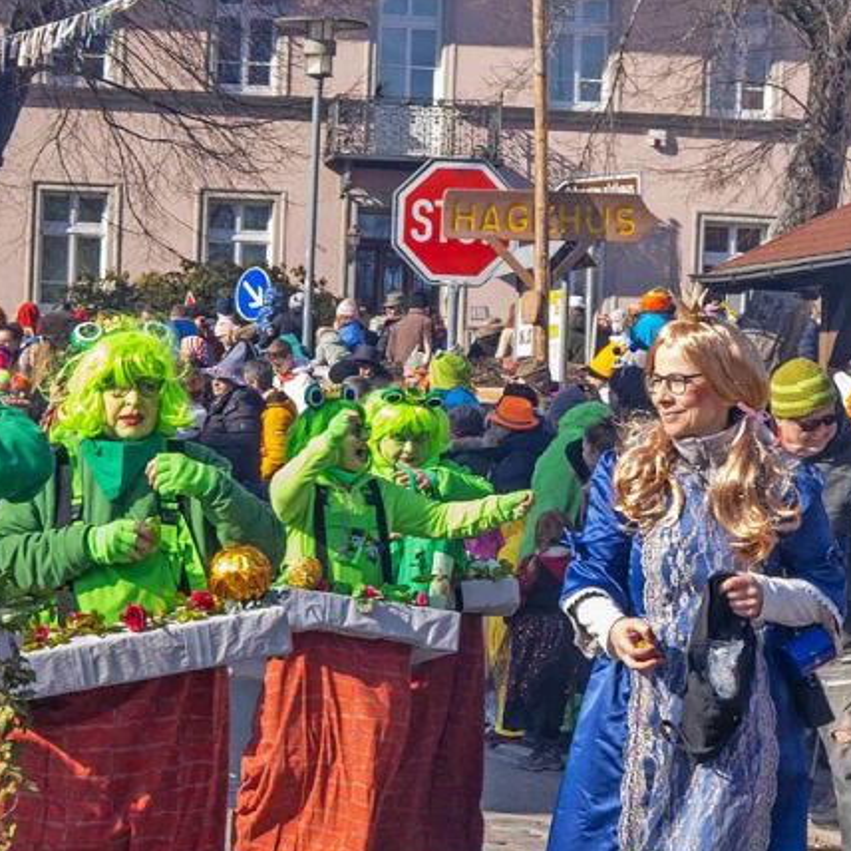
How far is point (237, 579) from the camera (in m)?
8.672
